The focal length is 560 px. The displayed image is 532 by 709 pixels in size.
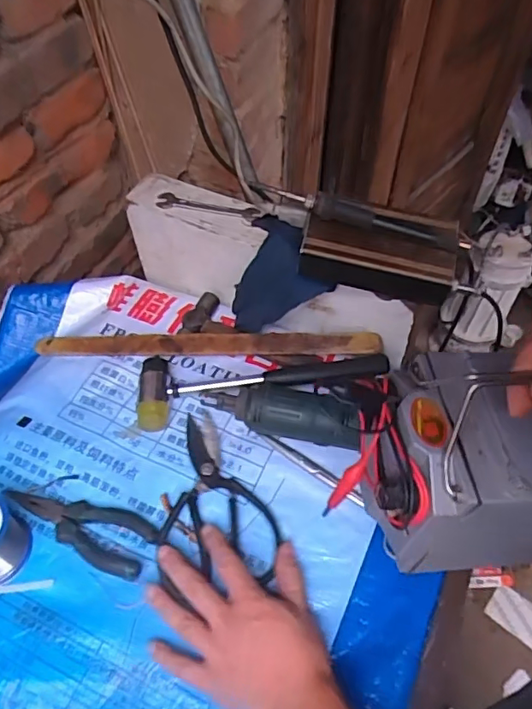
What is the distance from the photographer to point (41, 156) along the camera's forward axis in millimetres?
723

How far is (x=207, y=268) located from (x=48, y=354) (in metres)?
0.214

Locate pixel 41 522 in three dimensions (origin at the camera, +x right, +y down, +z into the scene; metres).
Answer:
(-0.214, 0.160, 0.534)

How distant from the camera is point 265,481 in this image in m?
0.553

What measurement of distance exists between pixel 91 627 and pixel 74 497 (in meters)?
0.120

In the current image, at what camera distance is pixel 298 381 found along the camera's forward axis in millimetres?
588

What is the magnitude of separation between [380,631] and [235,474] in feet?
0.625

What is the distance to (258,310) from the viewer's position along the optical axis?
24.27 inches

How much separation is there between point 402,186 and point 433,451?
0.944m

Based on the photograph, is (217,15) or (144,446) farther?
(217,15)

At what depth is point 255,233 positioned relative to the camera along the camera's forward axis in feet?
1.981

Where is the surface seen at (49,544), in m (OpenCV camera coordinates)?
(-0.202, 0.177, 0.523)

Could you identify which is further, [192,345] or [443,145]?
[443,145]

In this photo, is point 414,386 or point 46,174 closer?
point 414,386

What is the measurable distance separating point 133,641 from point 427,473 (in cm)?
30.8

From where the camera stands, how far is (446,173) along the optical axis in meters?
1.230

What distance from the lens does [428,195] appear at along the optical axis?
125.7 cm

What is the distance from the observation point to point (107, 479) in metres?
0.557

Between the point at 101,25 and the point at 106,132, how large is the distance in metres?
0.136

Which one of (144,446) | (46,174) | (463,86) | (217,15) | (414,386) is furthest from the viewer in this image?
(463,86)

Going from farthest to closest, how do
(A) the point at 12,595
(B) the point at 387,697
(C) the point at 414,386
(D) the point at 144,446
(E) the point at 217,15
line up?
1. (E) the point at 217,15
2. (D) the point at 144,446
3. (A) the point at 12,595
4. (B) the point at 387,697
5. (C) the point at 414,386

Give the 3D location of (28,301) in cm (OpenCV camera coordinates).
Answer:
(-30.1, -6.7, 70.6)

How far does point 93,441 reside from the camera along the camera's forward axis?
57.8cm
